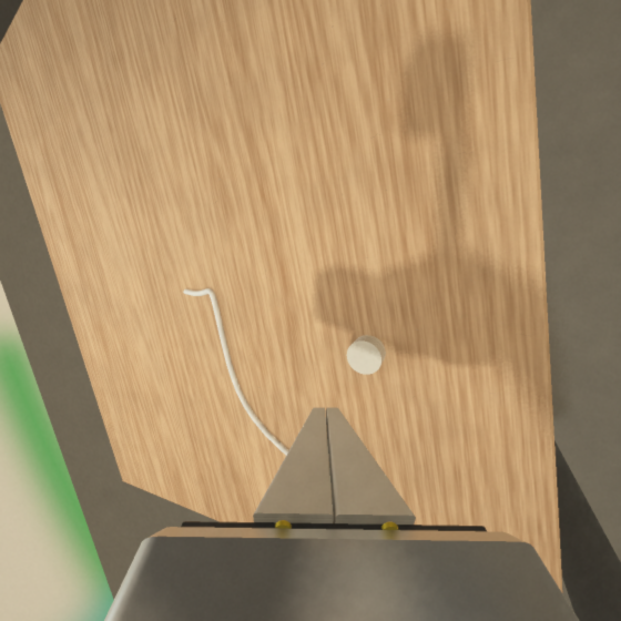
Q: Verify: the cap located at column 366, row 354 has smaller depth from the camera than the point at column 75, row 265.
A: Yes
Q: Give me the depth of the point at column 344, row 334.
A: 23 centimetres
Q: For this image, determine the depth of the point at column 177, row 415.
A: 38 centimetres
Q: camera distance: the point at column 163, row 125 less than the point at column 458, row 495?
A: No
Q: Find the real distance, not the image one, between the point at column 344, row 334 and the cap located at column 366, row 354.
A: 3 centimetres
